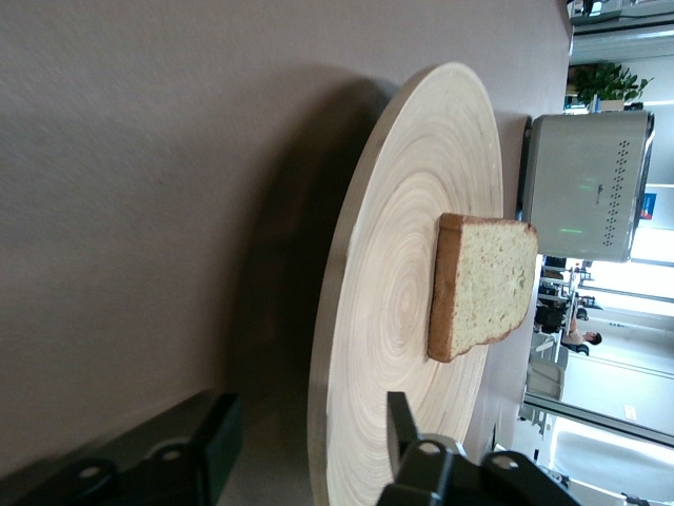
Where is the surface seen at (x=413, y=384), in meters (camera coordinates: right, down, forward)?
(0.049, 0.084, 0.272)

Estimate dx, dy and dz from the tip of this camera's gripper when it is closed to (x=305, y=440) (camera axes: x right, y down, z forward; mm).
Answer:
(-8, 34, 51)

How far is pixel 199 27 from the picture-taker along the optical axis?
0.130 metres

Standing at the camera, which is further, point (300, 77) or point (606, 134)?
point (606, 134)

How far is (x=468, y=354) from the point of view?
35.4 centimetres

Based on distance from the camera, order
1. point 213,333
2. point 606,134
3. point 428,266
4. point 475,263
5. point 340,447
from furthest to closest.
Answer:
point 606,134 > point 475,263 > point 428,266 > point 340,447 > point 213,333

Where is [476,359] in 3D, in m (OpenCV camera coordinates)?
(0.124, 0.093, 0.372)

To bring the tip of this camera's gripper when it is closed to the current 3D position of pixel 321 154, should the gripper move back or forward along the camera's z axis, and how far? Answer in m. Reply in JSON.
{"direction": "forward", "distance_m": 0.030}

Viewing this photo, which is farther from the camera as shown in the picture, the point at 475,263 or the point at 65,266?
the point at 475,263

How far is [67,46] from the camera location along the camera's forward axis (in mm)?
99

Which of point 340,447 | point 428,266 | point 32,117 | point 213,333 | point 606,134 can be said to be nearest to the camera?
point 32,117

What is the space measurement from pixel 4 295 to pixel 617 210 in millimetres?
746

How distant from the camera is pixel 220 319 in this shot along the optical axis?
0.154 meters

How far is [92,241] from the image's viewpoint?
110mm

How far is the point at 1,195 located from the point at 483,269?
0.283 metres

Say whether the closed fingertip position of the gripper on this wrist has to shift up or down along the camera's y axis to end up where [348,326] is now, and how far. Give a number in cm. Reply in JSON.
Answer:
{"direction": "up", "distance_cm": 3.2}

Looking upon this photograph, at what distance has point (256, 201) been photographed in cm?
16.2

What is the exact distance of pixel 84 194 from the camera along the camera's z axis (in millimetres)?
107

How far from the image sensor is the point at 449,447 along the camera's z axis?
0.122 m

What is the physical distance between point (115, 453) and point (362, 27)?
0.709ft

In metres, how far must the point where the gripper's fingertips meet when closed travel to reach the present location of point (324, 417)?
0.025

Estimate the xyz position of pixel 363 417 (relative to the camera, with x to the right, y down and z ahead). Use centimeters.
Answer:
(1.2, 8.0, 20.4)

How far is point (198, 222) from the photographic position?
13.9 centimetres

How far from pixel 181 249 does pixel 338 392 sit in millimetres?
87

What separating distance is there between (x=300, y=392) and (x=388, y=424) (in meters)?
0.069

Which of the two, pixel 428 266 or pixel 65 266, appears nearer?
pixel 65 266
